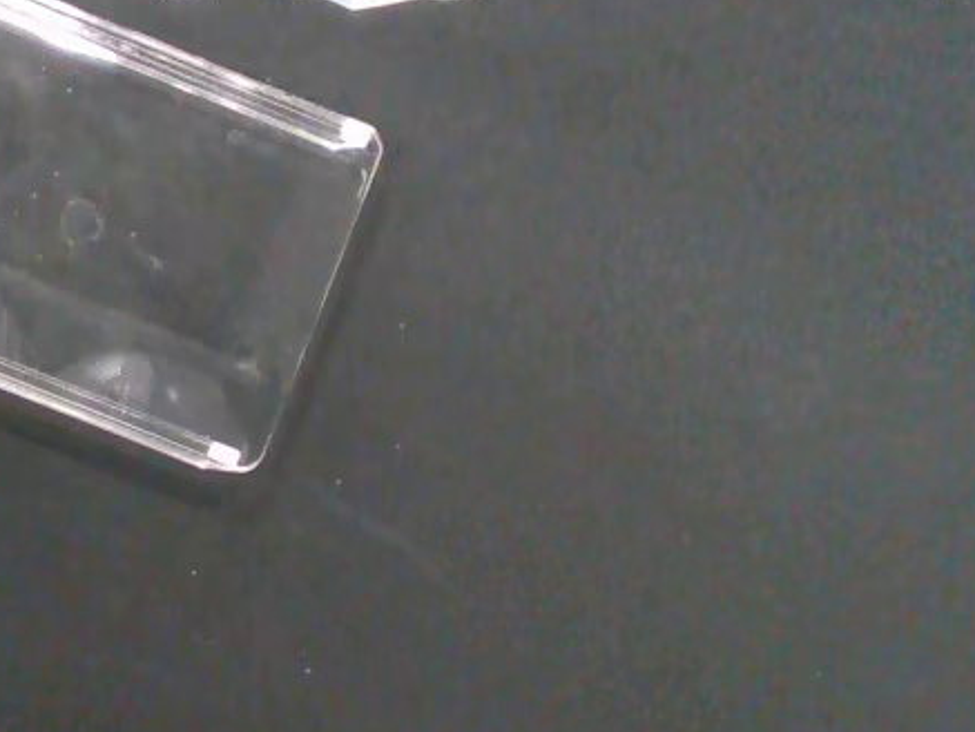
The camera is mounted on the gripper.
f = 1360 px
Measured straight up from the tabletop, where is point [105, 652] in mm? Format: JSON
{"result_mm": 0}
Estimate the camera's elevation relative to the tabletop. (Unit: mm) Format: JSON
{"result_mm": 309}
